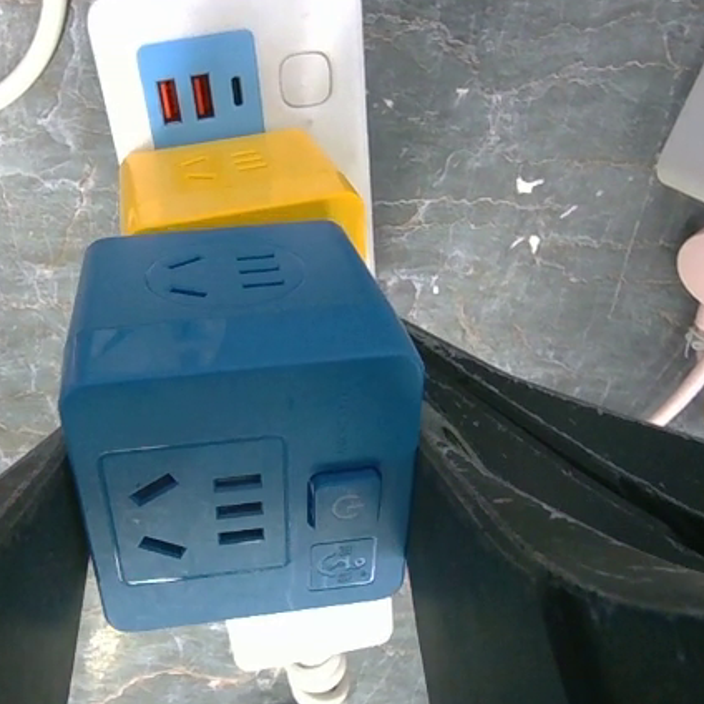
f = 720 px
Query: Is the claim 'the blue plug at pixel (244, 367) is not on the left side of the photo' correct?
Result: no
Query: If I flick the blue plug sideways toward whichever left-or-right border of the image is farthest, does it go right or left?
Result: right
